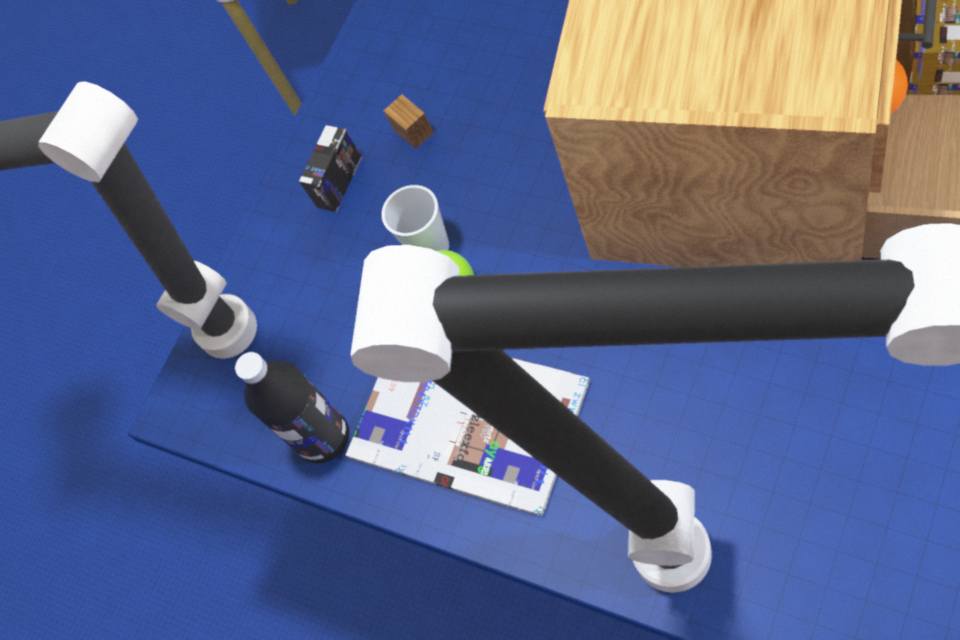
1. Please identify which of the cup at (413, 216) and the bottle at (293, 408) is nearest the camera.
the bottle
2. what is distance of the point at (456, 562) to the camera
Use feet. Round it.
7 ft
3. If I'm looking through this camera, how far away is the block at (408, 121)? Use feet. Round it.
5 ft
4. How far is the bottle at (293, 408) located from the cup at (413, 216)? Use feet. Round it.
1 ft
5. Less than 4 ft from the camera: is that where the box at (330, 168) is?
no
6. Please report the distance between the lens and the point at (495, 252). Use feet. Round it.
5 ft
7. Guess how far the point at (188, 310) is from the lens. Use feet. Round it.
5 ft
